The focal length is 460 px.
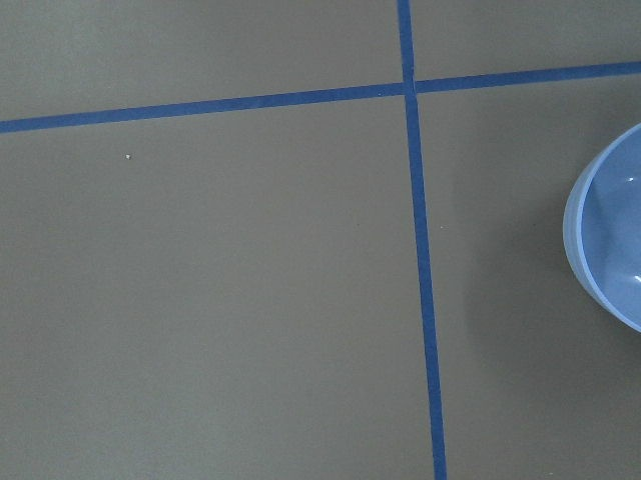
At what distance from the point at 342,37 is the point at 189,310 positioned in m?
0.256

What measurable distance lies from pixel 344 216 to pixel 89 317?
0.230 m

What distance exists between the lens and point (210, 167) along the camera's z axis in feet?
1.258

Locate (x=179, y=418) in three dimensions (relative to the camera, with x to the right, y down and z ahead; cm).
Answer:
(-11.8, 14.8, 38.8)

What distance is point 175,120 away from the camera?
38.4 cm

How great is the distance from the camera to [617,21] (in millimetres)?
364

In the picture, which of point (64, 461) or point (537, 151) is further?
point (64, 461)

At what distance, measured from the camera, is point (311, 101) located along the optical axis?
378 millimetres

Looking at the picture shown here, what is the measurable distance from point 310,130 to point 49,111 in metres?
0.221

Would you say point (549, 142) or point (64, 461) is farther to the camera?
point (64, 461)

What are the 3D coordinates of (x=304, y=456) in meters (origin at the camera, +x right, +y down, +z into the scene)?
(-0.013, 0.177, 0.383)

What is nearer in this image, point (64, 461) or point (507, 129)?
point (507, 129)

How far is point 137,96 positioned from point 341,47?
17.2 centimetres

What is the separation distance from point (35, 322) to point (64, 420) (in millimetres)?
87

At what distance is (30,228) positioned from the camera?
39.2cm

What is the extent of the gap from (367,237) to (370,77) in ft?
0.424

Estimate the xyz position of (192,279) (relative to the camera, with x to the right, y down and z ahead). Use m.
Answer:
(-0.106, 0.031, 0.386)

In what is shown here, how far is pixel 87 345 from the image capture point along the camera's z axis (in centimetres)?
39.1

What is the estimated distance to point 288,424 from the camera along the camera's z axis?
1.258 feet

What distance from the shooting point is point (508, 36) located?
36.9cm

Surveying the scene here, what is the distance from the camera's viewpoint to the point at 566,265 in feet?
1.214
